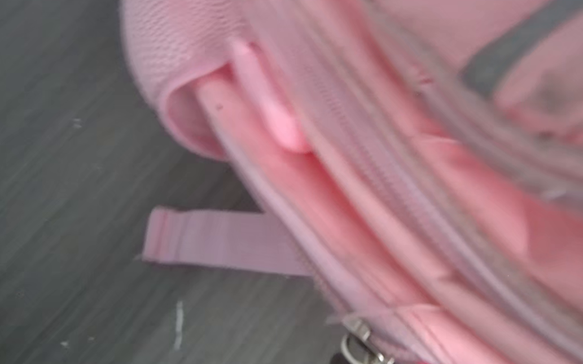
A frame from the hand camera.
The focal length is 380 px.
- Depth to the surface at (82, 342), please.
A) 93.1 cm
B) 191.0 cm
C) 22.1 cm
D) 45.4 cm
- C) 22.1 cm
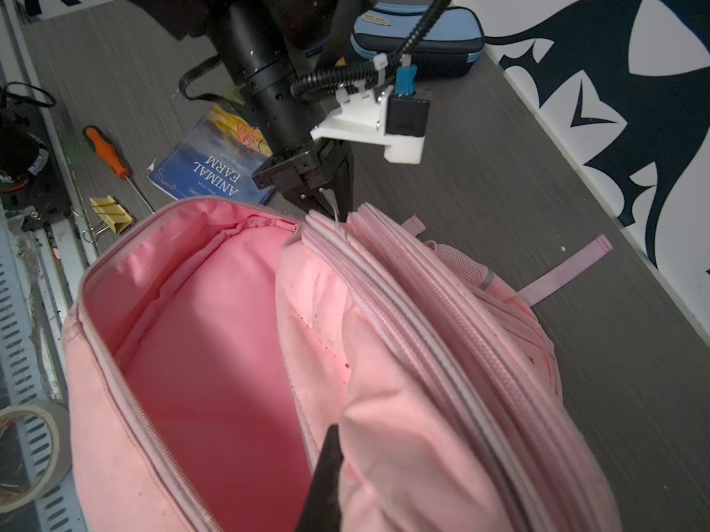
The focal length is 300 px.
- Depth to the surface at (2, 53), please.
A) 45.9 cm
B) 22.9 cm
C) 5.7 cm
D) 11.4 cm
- A) 45.9 cm
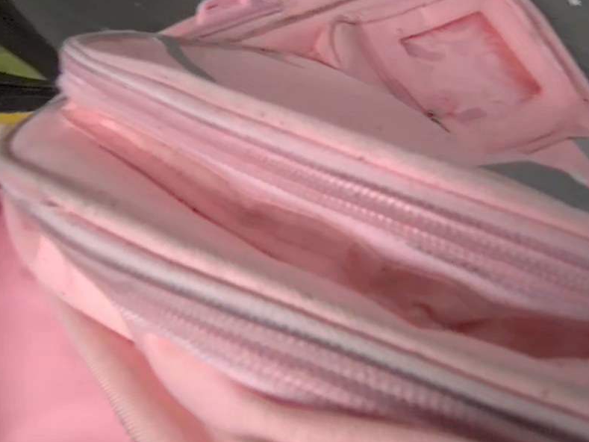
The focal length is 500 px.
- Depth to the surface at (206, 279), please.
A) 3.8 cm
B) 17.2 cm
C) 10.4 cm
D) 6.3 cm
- C) 10.4 cm
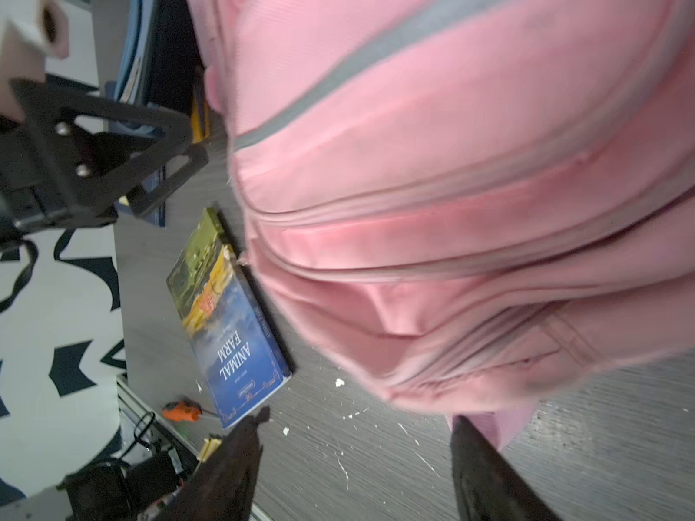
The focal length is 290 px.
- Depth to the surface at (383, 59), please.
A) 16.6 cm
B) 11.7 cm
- B) 11.7 cm
